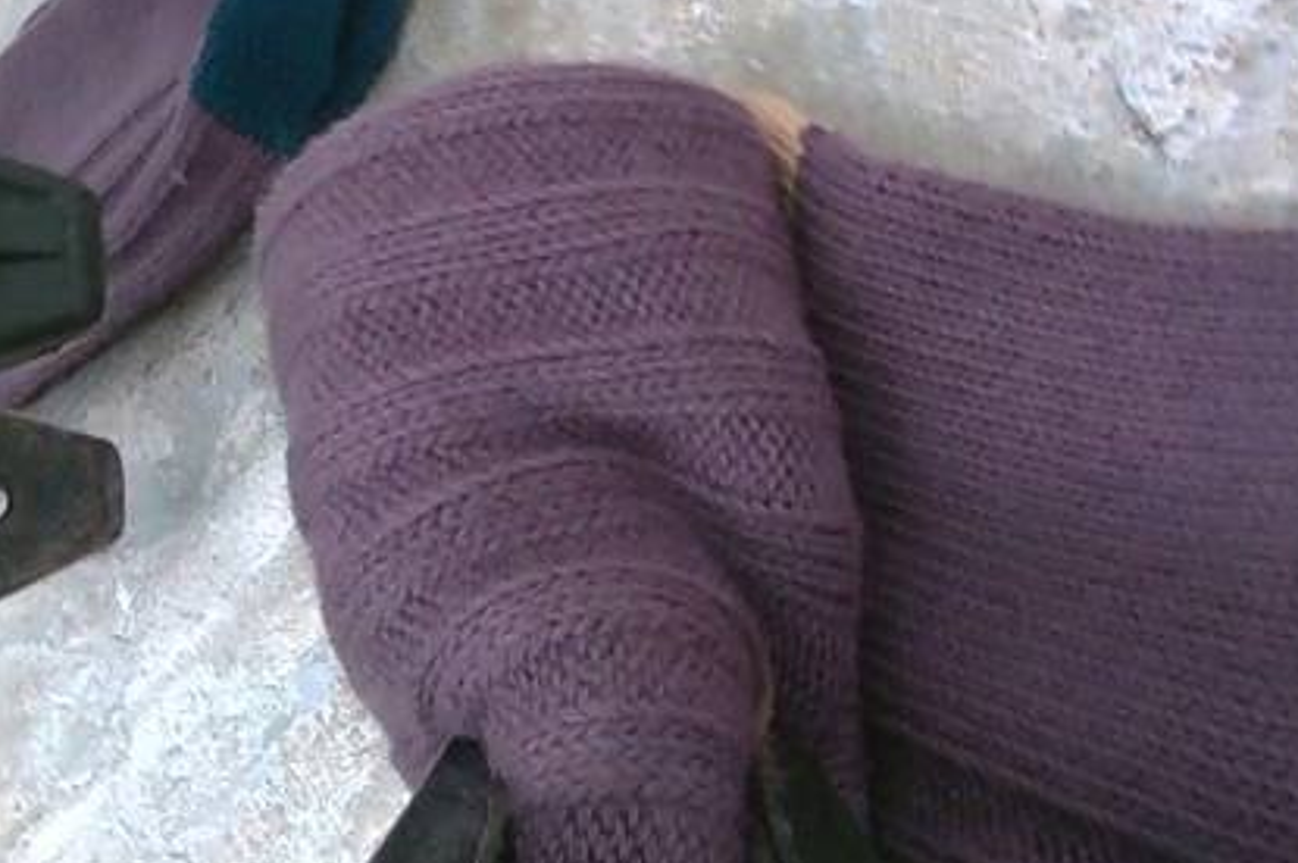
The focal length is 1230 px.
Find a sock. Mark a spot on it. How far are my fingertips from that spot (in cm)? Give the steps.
Where the fingertips would meet: at (626, 783), depth ≈ 9.5 cm
Sock: at (577, 520), depth ≈ 8.5 cm
Forward = object depth − fingertip depth = 8.5 − 9.5 = -1.0 cm
Right of the fingertips ≈ -0.4 cm
Down from the fingertips ≈ -2.2 cm
Straight-line distance = √(forward² + right² + down²) = √((-1.0)² + (-0.4)² + (-2.2)²) = 2.4 cm
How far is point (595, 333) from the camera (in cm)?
9.1
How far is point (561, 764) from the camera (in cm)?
7.5
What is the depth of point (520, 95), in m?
0.097
